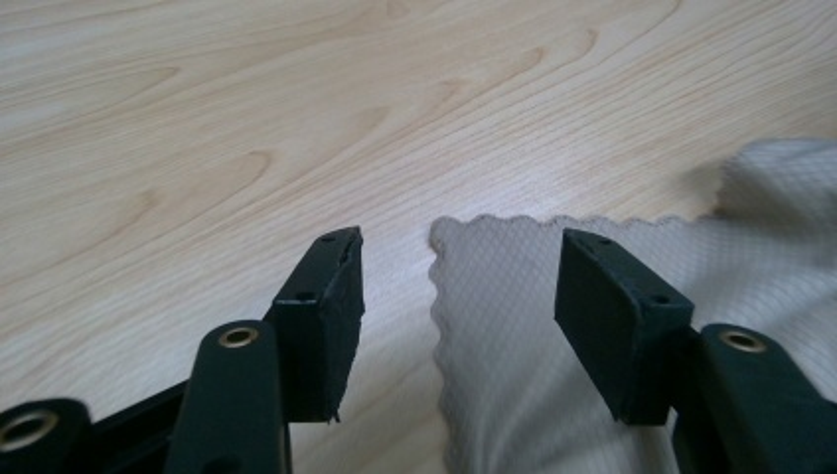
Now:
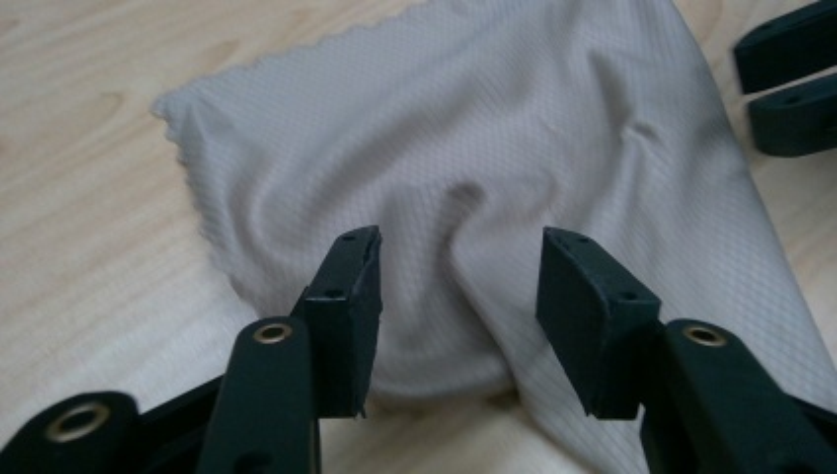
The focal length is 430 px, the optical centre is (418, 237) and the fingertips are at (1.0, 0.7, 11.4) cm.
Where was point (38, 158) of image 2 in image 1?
[186, 216]
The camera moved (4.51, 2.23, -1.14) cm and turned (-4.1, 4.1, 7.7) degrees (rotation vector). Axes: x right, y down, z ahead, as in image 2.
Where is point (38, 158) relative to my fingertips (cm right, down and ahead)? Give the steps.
Same point in image 1: (186, 216)
Lens distortion: small
Corrected for the turn = (186, 216) rotated by (4.1, -4.1, -7.7) degrees = (141, 218)
Disparity in x = 141 - 38 = 103 px
Pixels from centre = 141 - 418 = -277 px
Depth = (focal length · move right - pixels from centre · move ahead) / disparity = (430 · 4.51 - (-277) · (-1.14)) / 103 = (1939.3 - 315.78) / 103 = 1623.52 / 103 = 15.8 cm
Right of the camera = (x - centre x) · depth / focal length = (38 - 418) · 15.8 / 430 = -14.0 cm
Down from the camera = (y - centre y) · depth / focal length = (158 - 237) · 15.8 / 430 = -2.9 cm
From the fingertips = (right, down, depth) - fingertips = (-14.0, -2.9, 15.8) - (1.0, 0.7, 11.4) = (-15.0, -3.6, 4.4) cm
If I closed now, would that point be between the fingertips? no
